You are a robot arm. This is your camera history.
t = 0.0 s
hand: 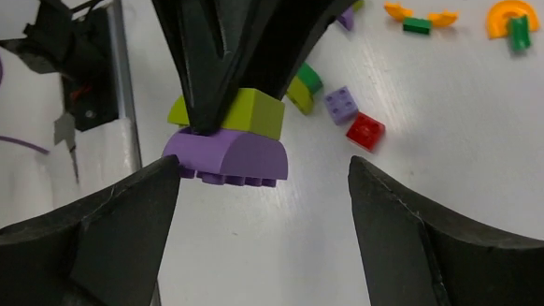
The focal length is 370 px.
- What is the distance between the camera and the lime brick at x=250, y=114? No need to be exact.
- The depth of the lime brick at x=250, y=114 is 16 cm.
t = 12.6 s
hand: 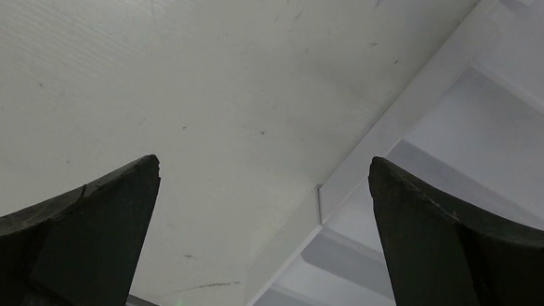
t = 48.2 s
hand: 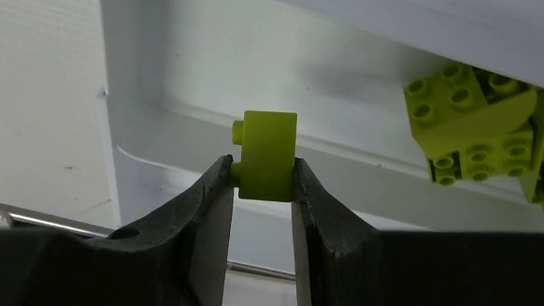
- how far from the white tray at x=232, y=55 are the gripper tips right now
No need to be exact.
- The Euclidean distance from the gripper fingertips to the white tray at x=232, y=55 is 6 cm.
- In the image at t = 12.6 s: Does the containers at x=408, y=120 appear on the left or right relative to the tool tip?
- Horizontally, the containers at x=408, y=120 is offset from the gripper to the right.
